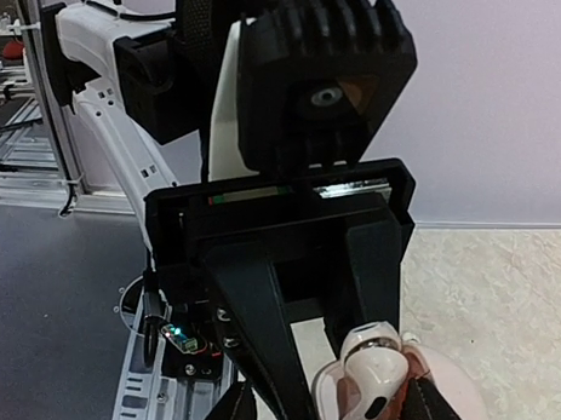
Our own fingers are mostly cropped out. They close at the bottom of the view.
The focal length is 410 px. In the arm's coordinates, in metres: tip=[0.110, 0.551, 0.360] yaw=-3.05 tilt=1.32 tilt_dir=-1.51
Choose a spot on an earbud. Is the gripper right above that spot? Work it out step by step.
Earbud: at (376, 364)
Spot straight below the gripper: (328, 405)
Offset right in the image ≈ 0.010 m
Offset up in the image ≈ 0.004 m
Image right, in the arm's axes = (cos(yaw), sin(yaw)) = (cos(-3.05), sin(-3.05)) = (-0.996, -0.091)
Image up, in the arm's axes = (-sin(yaw), cos(yaw)) = (0.091, -0.996)
Move = offset right × image right + offset up × image up = 0.010 × (-0.996, -0.091) + 0.004 × (0.091, -0.996) = (-0.010, -0.005) m
New position = tip + move = (0.110, 0.551) + (-0.010, -0.005) = (0.100, 0.546) m
Distance to move = √((-0.010)² + (-0.005)²) = 0.011 m
Lined up (within 0.02 m)? 0.011 < 0.02, so yes
